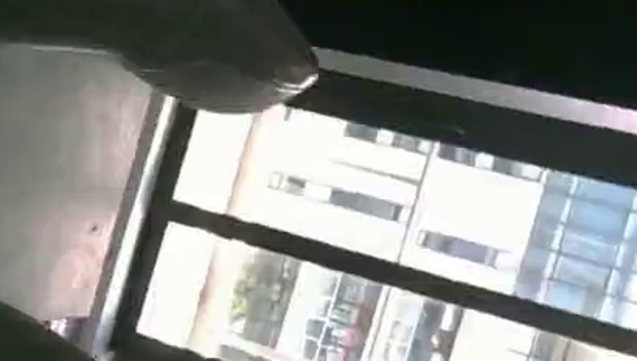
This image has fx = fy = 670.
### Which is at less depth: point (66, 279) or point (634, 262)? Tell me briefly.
Of point (66, 279) and point (634, 262), the shallower in depth is point (66, 279).

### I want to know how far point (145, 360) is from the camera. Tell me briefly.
The distance from the camera to point (145, 360) is 2.56 meters.

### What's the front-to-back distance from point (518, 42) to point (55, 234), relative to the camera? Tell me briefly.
Behind point (518, 42), at a greater camera distance, sits point (55, 234), by 0.30 meters.

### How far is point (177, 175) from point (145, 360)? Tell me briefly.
A straight line from point (177, 175) to point (145, 360) would be 0.78 meters long.

